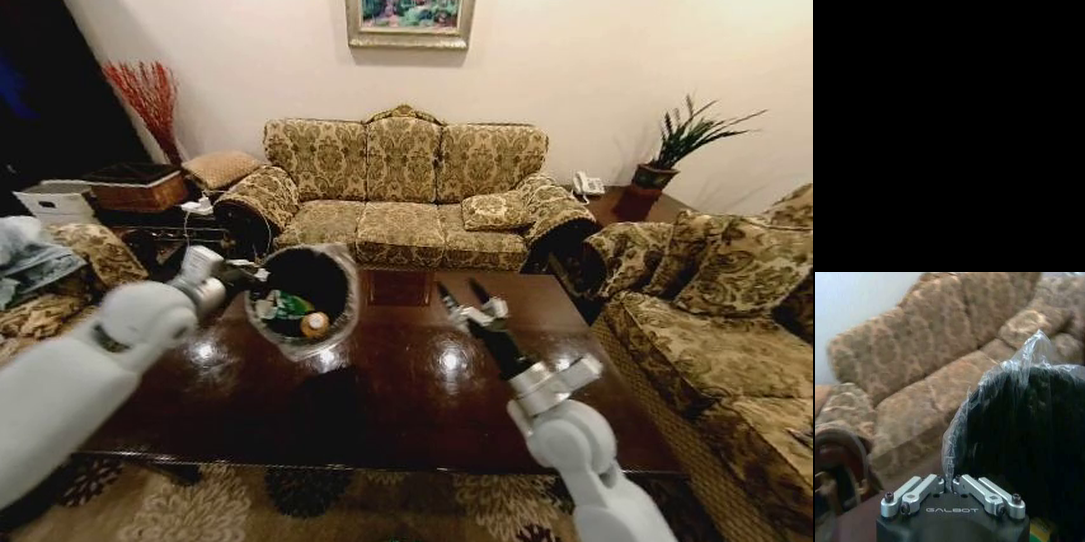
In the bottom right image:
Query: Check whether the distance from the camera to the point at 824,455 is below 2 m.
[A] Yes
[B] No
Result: A
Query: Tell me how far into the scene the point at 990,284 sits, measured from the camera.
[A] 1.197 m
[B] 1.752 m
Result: B
